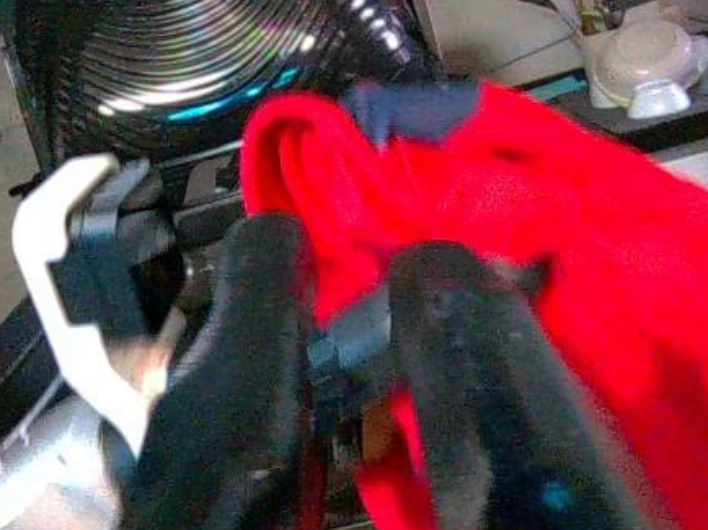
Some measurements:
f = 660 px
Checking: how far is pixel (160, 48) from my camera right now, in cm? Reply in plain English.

Pixel (160, 48) sits about 65.8 centimetres away.

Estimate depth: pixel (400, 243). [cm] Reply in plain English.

Approximately 12.0 centimetres.

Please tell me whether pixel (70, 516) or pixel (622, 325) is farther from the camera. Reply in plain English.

Pixel (70, 516) is further.

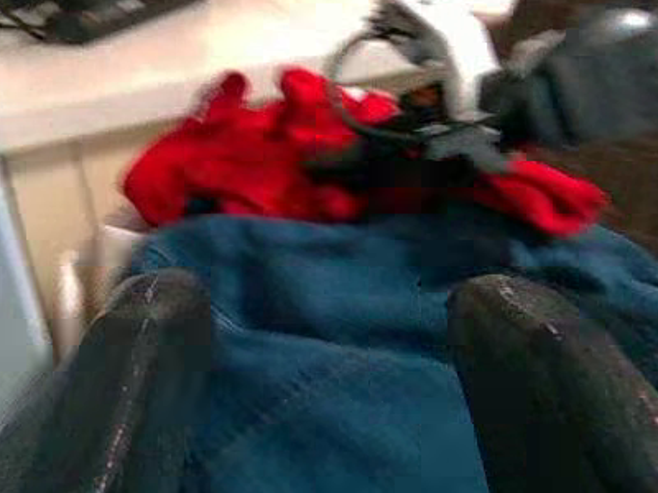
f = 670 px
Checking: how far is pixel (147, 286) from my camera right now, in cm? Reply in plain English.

Pixel (147, 286) sits about 8.9 centimetres away.

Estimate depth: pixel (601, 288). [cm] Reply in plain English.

Approximately 36.8 centimetres.

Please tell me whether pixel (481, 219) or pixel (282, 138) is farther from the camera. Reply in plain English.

Pixel (282, 138) is further.

